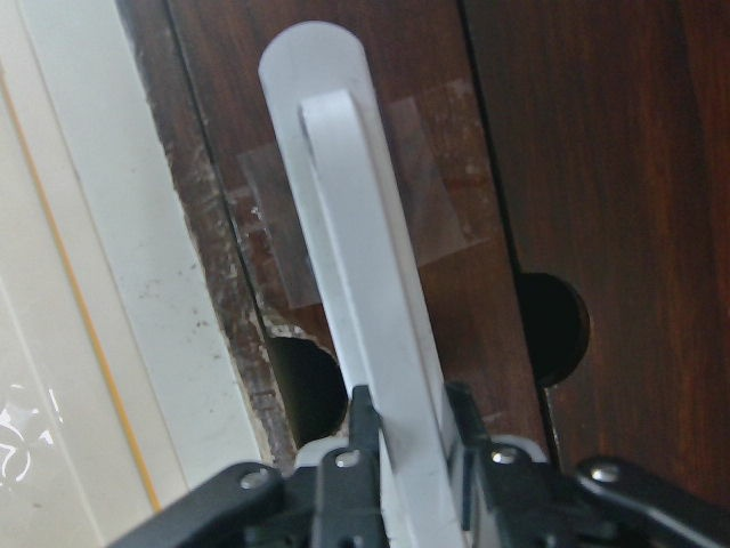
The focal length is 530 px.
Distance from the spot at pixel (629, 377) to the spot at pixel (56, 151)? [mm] 190 millimeters
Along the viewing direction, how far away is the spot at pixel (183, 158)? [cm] 15.3 centimeters
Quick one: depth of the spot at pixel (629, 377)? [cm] 17.4 centimeters
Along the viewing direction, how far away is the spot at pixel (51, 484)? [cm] 17.6 centimeters
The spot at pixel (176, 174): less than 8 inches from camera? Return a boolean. true
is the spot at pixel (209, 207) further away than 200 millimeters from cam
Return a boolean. false
